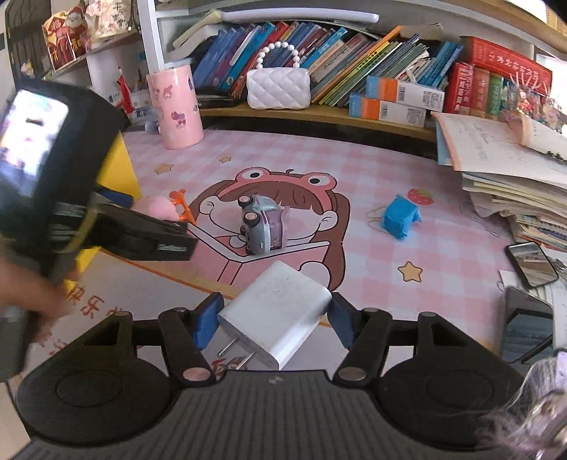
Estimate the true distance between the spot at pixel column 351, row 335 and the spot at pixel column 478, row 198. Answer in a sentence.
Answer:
The distance of the spot at pixel column 351, row 335 from the spot at pixel column 478, row 198 is about 11.9 inches.
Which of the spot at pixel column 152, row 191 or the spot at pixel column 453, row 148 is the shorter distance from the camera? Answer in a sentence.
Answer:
Checking the spot at pixel column 152, row 191 against the spot at pixel column 453, row 148, the one with less depth is the spot at pixel column 453, row 148.
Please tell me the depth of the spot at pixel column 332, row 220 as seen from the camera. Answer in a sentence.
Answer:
The photo places the spot at pixel column 332, row 220 at a depth of 11.6 inches.
